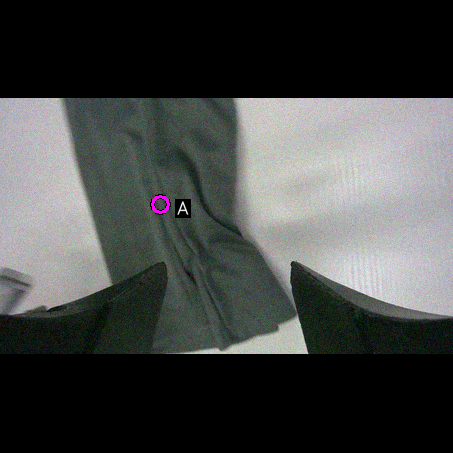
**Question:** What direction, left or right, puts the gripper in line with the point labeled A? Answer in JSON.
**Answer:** {"value": "left"}

